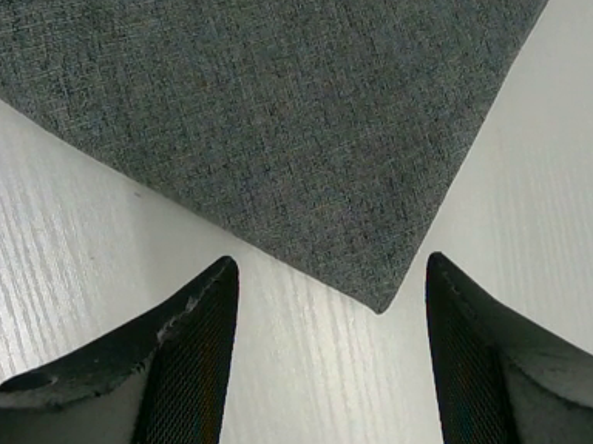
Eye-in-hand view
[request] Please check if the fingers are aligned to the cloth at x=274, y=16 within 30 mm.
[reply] Yes
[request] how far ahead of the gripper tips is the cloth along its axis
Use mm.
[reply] 107 mm
